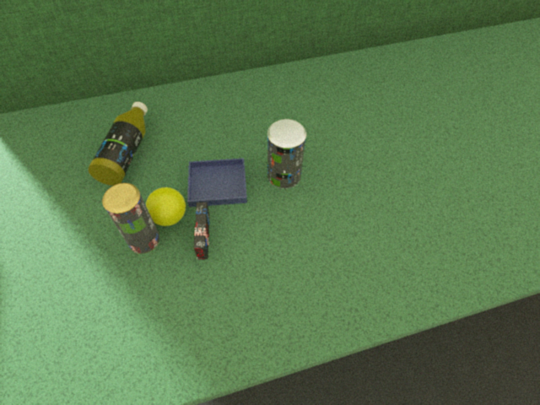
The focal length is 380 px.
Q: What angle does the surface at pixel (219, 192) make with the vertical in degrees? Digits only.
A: 90
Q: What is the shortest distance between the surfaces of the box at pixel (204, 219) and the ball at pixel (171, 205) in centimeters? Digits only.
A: 2.2
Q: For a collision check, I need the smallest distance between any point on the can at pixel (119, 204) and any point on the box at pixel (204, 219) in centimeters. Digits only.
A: 6.7
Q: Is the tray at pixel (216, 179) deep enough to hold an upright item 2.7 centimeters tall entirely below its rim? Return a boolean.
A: false
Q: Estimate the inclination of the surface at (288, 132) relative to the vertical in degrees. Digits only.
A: 90
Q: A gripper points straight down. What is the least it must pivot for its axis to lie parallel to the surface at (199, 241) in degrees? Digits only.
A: 90
